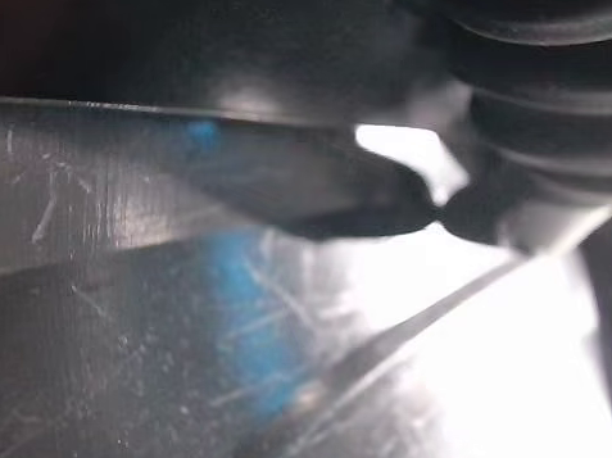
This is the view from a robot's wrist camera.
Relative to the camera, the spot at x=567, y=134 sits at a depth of 2.6in.
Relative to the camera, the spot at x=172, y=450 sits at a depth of 2.4in.
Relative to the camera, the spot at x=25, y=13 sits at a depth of 1.7in.
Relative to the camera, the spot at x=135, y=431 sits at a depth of 2.3in.
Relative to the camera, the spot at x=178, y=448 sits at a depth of 2.5in.
